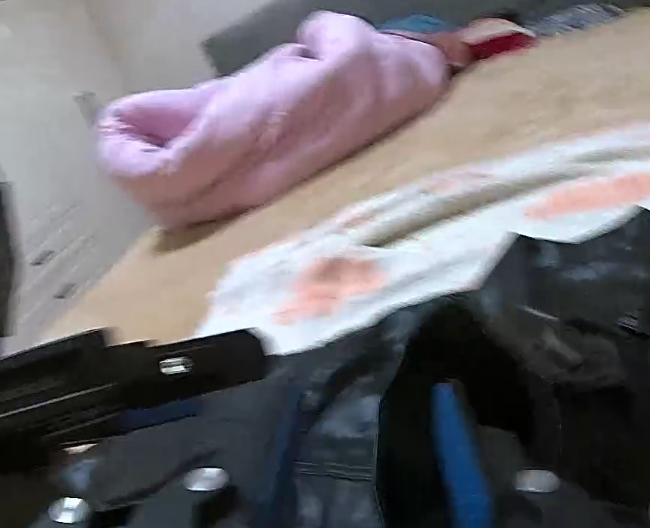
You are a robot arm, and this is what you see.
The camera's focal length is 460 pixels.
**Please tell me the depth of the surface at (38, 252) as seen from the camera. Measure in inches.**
approx. 77.9 in

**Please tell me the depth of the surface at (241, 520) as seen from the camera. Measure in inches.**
approx. 2.7 in

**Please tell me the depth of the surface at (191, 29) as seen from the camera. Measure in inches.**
approx. 90.4 in

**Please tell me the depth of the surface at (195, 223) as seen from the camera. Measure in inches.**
approx. 48.2 in

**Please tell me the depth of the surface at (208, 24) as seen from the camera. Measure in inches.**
approx. 88.6 in

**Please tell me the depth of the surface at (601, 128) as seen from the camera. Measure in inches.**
approx. 21.8 in

